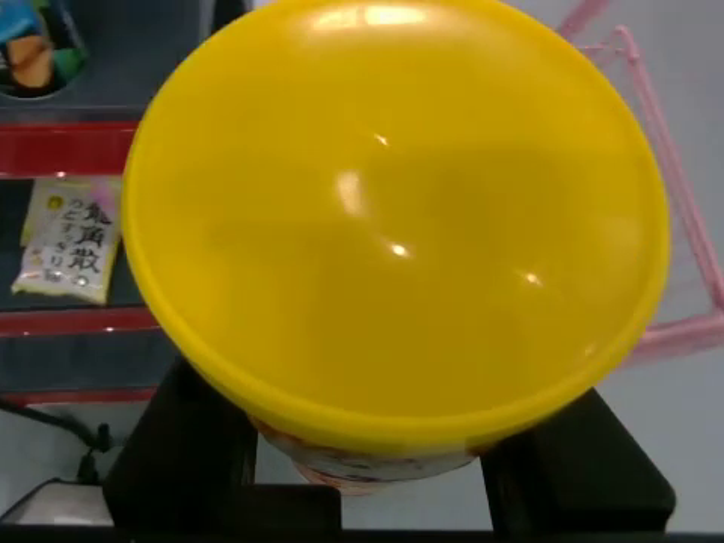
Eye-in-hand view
Camera-to-point at (x=85, y=133) range?
a) 76 cm
b) 21 cm
c) 32 cm
d) 49 cm
=> c
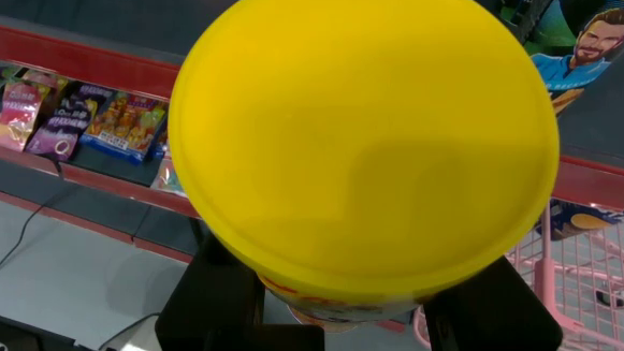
Camera-to-point at (x=623, y=330) range?
a) 107 cm
b) 58 cm
=> a
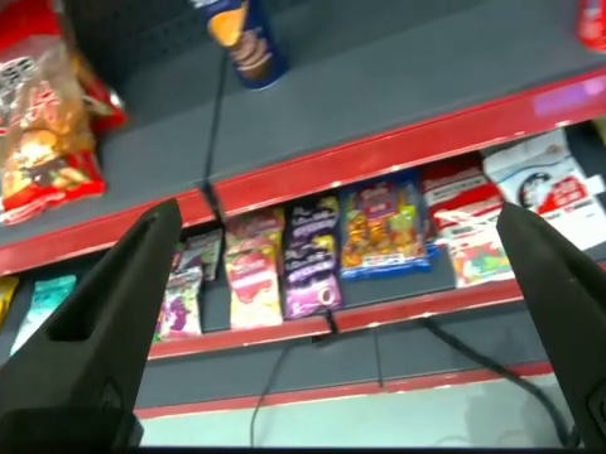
Camera-to-blue can at (x=245, y=37) range?
a) 19 cm
b) 29 cm
c) 45 cm
d) 12 cm
=> c
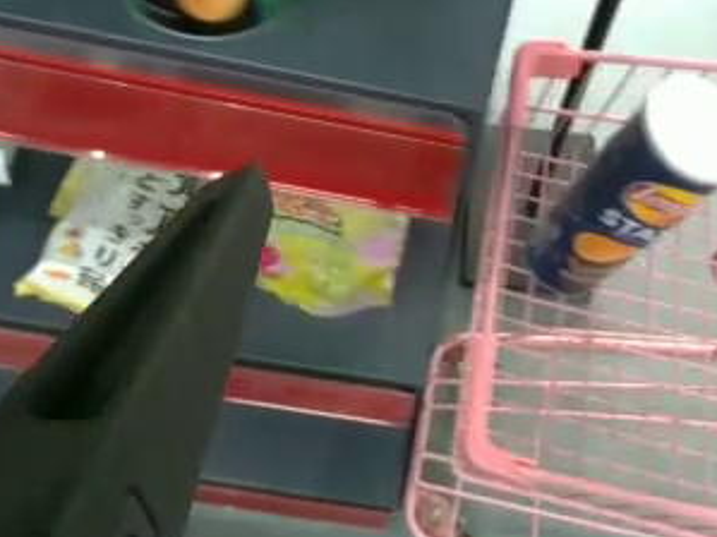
Camera-to-blue chip can at (x=636, y=188) range?
a) 22 cm
b) 45 cm
=> b
